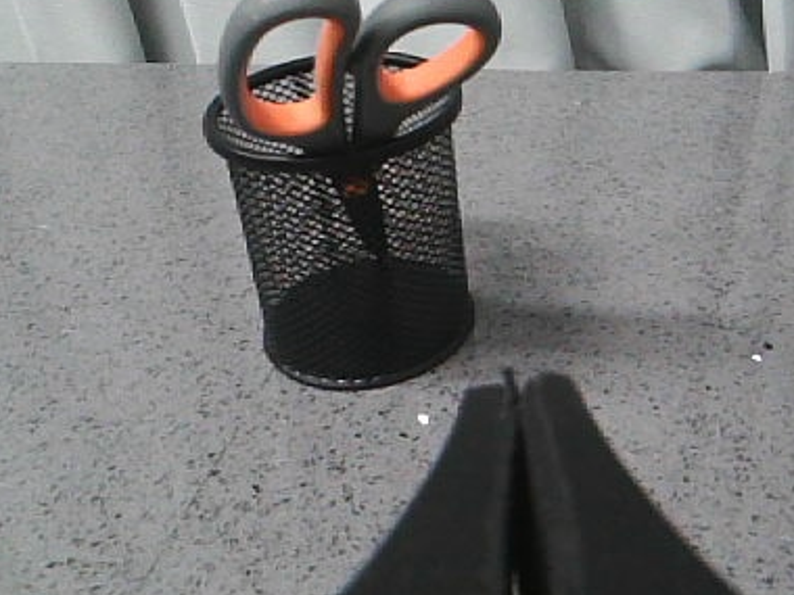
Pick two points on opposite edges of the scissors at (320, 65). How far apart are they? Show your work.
Physical size ≈ 7.3 cm
Opposite edges: (218, 60), (472, 74)
Size in pixels = √((472 - 218)² + (74 - 60)²) = 254 px
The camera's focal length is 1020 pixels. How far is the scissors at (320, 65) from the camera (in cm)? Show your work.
Distance from the camera = focal length × physical size / size in pixels = 1020 × 7.3 / 254 = 29.3 cm
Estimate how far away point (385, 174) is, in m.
0.336
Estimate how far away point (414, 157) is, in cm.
33.9
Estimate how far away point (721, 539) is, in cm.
30.2
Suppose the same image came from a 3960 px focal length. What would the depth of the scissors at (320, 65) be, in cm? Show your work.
Distance from the camera = focal length × physical size / size in pixels = 3960 × 7.3 / 254 = 113.8 cm
